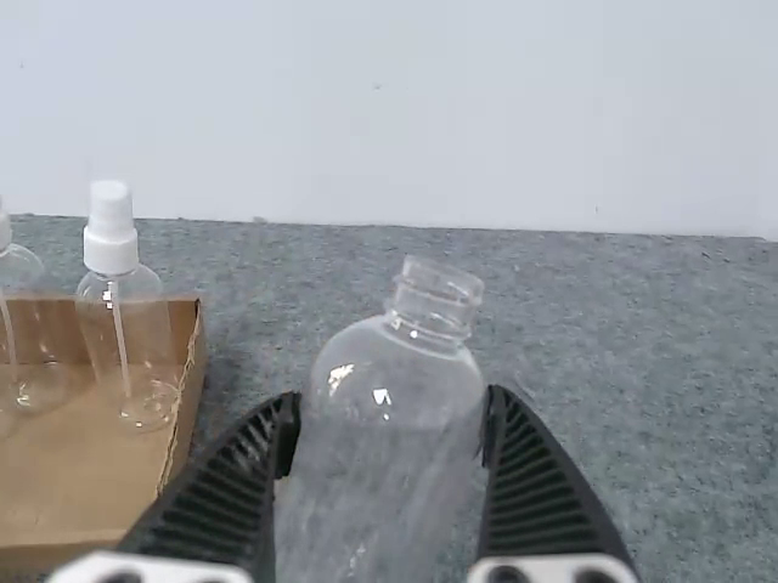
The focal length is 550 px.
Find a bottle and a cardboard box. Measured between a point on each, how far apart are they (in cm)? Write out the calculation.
Bottle: at (119, 298), depth ≈ 27.3 cm
Cardboard box: at (79, 479), depth ≈ 29.3 cm
Gap in the image plane ≈ 10.2 cm
Depth gap = 29.3 - 27.3 = 2.0 cm
Total distance = √(gap in the image plane² + depth gap²) = √(10.2² + 2.0²) = 10.4 cm
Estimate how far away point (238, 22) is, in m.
0.416
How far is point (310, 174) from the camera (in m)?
0.492
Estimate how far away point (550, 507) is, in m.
0.089
